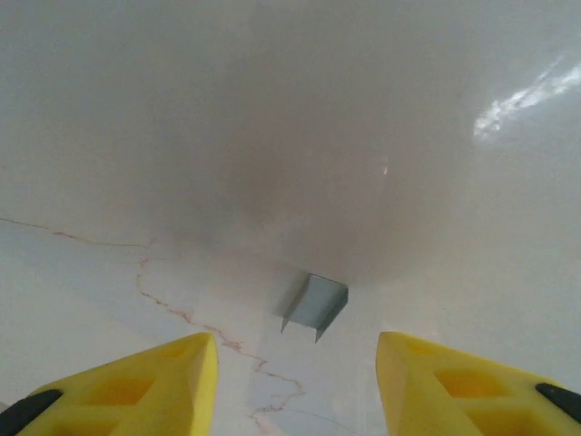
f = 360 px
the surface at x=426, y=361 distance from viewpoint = 7.3 cm.
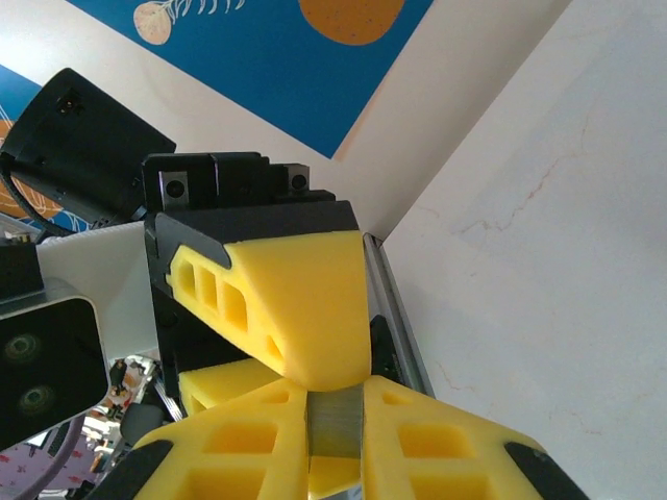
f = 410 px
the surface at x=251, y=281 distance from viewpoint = 8.8 cm.
